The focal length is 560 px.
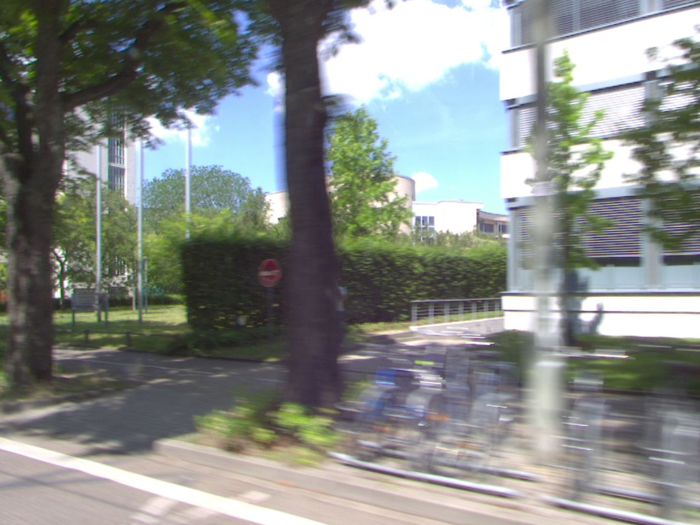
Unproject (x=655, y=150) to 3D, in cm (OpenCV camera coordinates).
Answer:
(514, -182, 899)

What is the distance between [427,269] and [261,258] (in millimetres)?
8641

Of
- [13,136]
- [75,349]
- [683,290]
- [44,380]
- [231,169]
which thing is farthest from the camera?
[231,169]

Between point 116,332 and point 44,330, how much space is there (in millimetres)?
10800

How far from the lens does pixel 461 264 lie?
82.3 ft

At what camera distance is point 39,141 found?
984 centimetres

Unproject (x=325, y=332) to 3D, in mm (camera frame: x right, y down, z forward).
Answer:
(-238, 685, 5744)

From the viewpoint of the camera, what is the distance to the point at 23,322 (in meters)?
9.45

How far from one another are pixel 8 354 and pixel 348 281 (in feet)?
36.1

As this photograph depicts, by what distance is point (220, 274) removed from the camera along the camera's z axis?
15074 mm

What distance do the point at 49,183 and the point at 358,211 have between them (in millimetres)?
23340

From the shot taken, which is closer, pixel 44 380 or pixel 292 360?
pixel 292 360

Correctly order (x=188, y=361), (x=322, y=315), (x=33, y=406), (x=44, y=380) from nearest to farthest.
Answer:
(x=322, y=315) → (x=33, y=406) → (x=44, y=380) → (x=188, y=361)

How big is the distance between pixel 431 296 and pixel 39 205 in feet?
52.8

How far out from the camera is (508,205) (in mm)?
17315

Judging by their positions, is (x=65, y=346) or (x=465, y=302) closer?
(x=65, y=346)

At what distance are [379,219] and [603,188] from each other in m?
16.0

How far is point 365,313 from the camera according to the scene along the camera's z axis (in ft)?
65.2

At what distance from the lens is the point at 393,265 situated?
20888mm

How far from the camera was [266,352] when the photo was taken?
43.7 feet

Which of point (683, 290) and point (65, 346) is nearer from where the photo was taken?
point (683, 290)

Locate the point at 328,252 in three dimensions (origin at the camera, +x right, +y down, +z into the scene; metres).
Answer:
(-0.20, -0.10, 5.86)

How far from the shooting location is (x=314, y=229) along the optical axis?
5.79m
